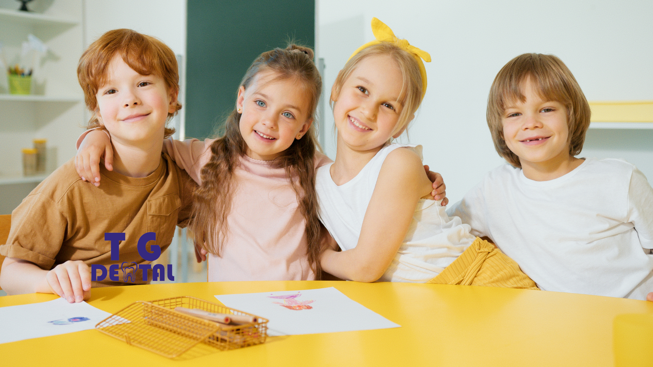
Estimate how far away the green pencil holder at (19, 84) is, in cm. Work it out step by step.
Edge pixels: (8, 82), (31, 82)
Physical span ≈ 13.4 cm
Apparent span = 31 - 8 = 23 px
Focal length ≈ 490 px
Depth = focal length × physical span / apparent span = 490 × 13.4 / 23 = 285.5 cm
